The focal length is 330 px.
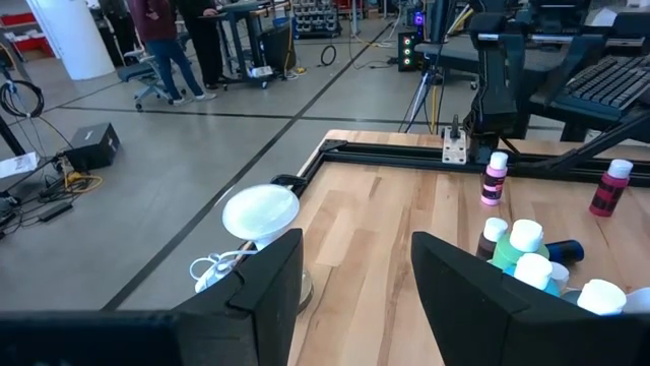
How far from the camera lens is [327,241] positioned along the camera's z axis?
23.00 inches

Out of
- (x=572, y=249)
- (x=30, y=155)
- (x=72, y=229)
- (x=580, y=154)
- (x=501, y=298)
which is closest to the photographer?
(x=501, y=298)

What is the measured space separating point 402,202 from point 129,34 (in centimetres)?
539.4

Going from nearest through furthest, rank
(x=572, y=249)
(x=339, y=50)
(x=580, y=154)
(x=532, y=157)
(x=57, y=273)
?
1. (x=572, y=249)
2. (x=580, y=154)
3. (x=532, y=157)
4. (x=57, y=273)
5. (x=339, y=50)

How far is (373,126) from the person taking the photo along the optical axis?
9.826ft

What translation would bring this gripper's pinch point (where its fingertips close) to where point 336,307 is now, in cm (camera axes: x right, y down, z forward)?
(0.2, 15.4, 35.8)

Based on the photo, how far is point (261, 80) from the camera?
14.085 ft

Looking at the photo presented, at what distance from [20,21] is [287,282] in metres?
7.329

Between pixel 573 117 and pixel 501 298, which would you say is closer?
pixel 501 298

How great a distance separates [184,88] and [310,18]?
252.7cm

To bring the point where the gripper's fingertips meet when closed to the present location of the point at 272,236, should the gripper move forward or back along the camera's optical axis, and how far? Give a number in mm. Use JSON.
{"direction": "forward", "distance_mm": 274}

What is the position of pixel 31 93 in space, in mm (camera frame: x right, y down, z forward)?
(-2386, -748, 2625)

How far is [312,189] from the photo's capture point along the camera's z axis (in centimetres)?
72.2

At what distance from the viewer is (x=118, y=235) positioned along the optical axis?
2009 millimetres

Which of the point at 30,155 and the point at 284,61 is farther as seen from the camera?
the point at 284,61

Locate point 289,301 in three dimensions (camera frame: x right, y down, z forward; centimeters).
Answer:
(-1.0, 3.0, 8.6)

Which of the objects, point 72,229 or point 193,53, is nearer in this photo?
point 72,229

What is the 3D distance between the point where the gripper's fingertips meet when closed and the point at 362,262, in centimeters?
43.9

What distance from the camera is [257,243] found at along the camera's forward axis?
16.39 inches

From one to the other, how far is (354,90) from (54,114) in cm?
365.2

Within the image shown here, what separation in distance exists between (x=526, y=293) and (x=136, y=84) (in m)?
5.707

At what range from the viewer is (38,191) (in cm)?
254.3

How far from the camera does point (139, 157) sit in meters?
2.879

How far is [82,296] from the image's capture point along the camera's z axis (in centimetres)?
163.6

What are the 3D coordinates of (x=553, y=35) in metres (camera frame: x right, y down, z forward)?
(0.273, -0.183, 0.395)

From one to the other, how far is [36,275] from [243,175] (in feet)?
4.315

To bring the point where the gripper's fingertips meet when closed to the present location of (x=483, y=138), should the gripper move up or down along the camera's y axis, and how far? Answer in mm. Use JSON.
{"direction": "up", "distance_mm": 117}
